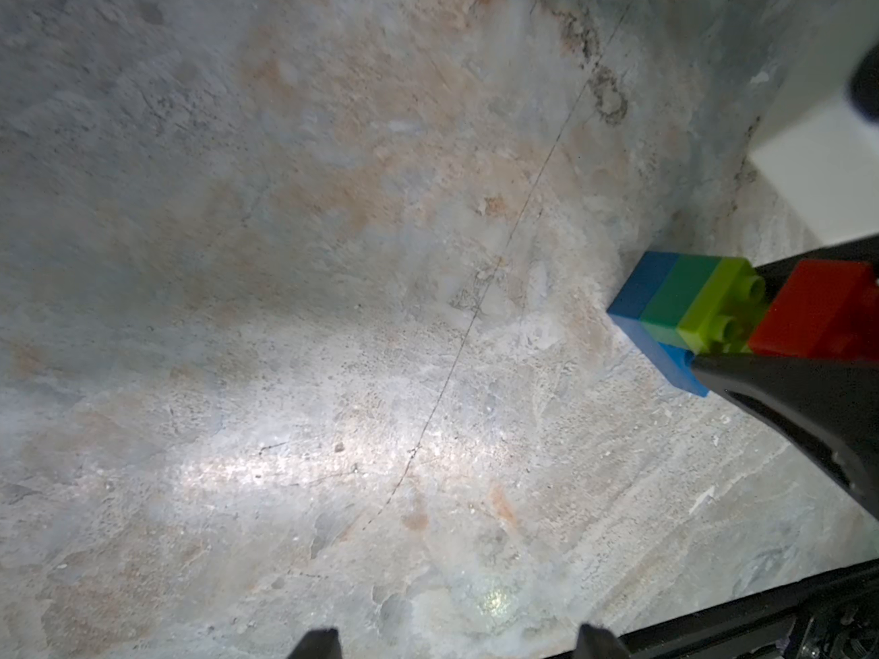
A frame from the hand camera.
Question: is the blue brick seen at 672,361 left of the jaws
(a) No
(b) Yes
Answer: a

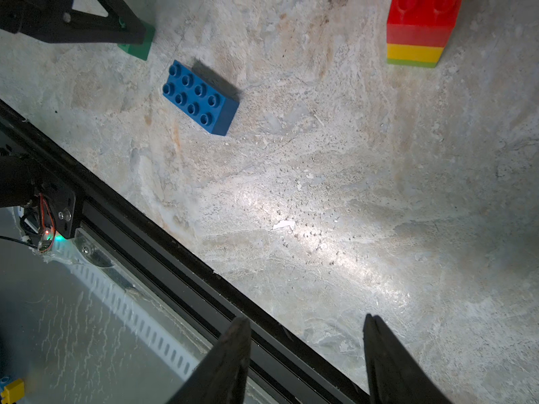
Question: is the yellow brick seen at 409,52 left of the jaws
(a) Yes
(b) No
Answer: b

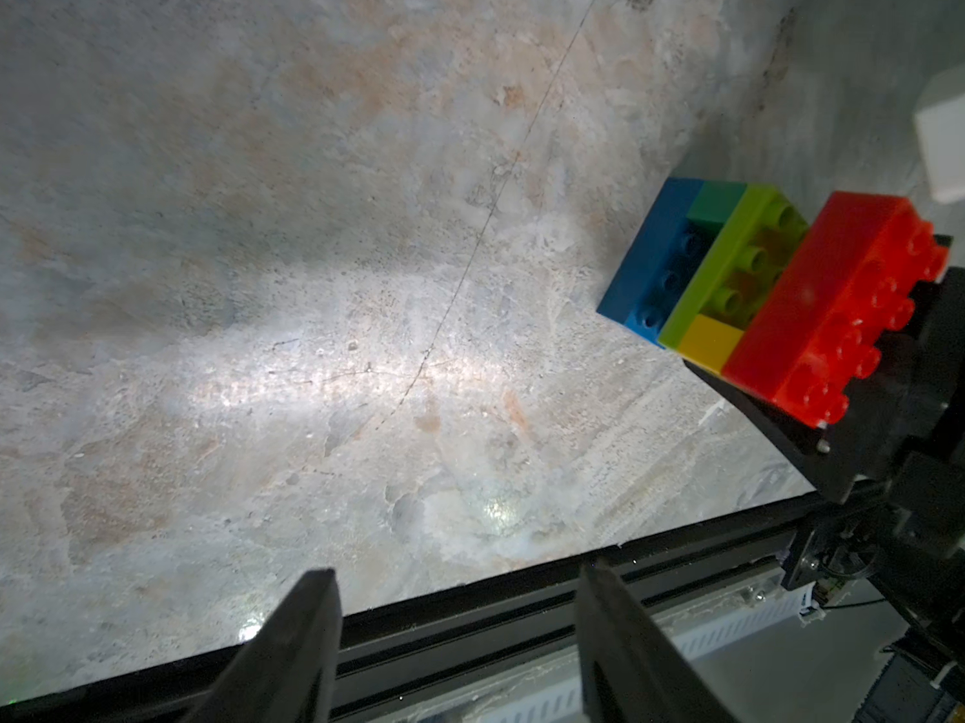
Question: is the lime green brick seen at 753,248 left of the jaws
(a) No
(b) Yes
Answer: a

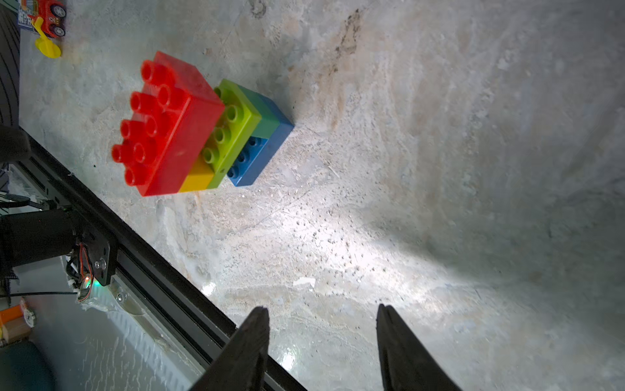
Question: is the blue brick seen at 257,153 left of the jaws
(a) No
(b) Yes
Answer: b

